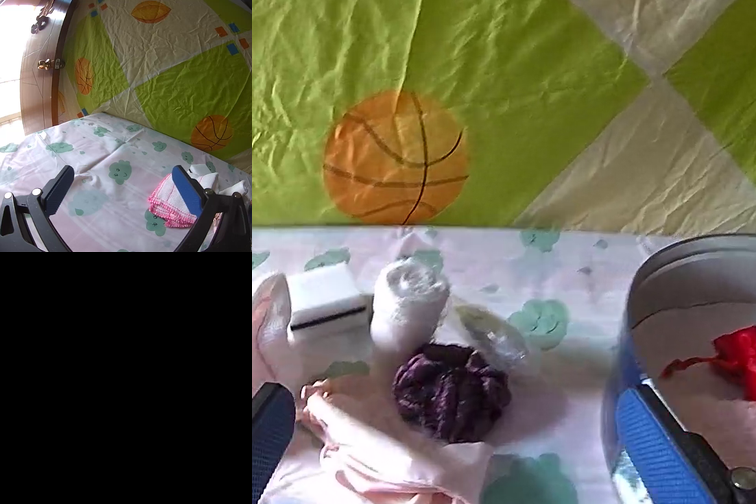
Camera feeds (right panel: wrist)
**Question:** Any idea how wide the dark purple scrunchie seen at <453, 391> is?
**Answer:** 5.7 centimeters

**Question:** Which is nearer in depth, the rolled white towel seen at <409, 308> or the pale pink garment seen at <395, 466>?
**Answer:** the pale pink garment

**Question:** the rolled white towel seen at <409, 308> how wide
**Answer:** 3.7 centimeters

**Question:** For the log: distance between the dark purple scrunchie seen at <453, 391> and the rolled white towel seen at <409, 308>?
**Answer:** 4.6 centimeters

